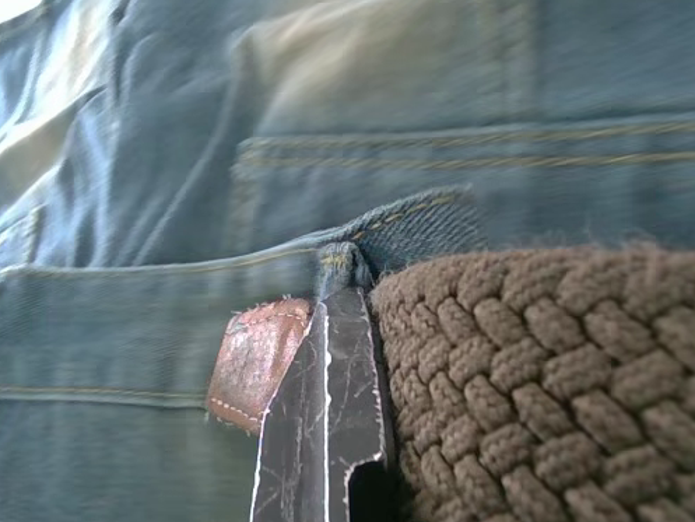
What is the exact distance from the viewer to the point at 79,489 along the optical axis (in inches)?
5.28

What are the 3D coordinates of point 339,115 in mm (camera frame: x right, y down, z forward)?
(-2, -40, 150)

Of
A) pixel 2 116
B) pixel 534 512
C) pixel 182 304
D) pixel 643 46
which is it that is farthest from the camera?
pixel 2 116

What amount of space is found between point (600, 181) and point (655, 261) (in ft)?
0.173

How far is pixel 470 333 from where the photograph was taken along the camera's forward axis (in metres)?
0.064

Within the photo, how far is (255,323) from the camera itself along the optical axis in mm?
119

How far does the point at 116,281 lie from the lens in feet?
0.501

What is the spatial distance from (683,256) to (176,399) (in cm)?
11.0

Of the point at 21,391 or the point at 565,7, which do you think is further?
the point at 21,391

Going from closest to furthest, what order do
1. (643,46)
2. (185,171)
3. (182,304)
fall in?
(643,46), (182,304), (185,171)

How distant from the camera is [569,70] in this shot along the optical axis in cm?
11.5

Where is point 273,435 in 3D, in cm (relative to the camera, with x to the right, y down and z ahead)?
(-0.9, 2.2, 6.9)

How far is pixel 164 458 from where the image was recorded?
0.414ft

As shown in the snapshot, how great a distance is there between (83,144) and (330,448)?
0.752ft

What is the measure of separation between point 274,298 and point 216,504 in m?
0.046

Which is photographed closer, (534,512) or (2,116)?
(534,512)

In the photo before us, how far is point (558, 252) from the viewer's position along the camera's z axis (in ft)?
0.212

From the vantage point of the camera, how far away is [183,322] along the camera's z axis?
0.450 feet

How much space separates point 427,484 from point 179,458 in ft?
0.267

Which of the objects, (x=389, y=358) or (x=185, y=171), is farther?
(x=185, y=171)

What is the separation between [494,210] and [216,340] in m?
0.071

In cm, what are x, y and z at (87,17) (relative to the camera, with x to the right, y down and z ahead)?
(-15.6, -14.6, 32.0)

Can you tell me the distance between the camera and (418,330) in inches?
2.76
